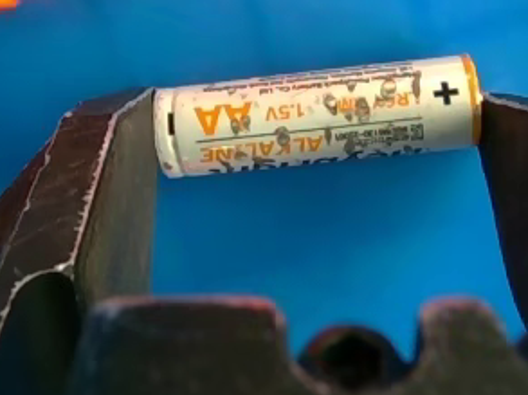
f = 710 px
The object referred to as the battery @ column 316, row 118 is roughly 1.9 in long.
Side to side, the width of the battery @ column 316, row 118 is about 0.5 in.
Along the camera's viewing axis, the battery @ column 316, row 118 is 4.1 in out.
